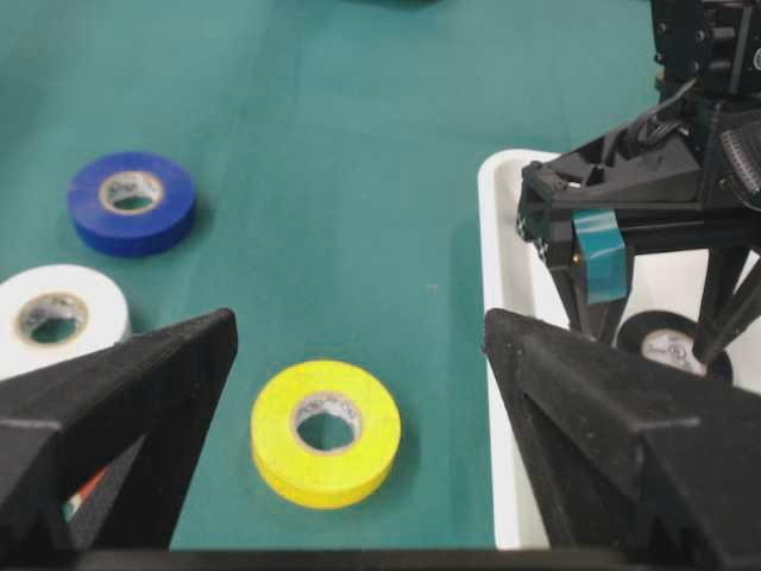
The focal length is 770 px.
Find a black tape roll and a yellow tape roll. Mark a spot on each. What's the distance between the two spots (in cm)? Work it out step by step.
Black tape roll: at (659, 336), depth ≈ 43.6 cm
Yellow tape roll: at (334, 478), depth ≈ 35.9 cm
Difference across the image ≈ 19.0 cm
Depth difference = 43.6 - 35.9 = 7.7 cm
Distance = √(difference across the image² + depth difference²) = √(19.0² + 7.7²) = 20.5 cm
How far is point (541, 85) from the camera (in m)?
0.613
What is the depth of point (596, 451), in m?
0.098
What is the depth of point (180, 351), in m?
0.121
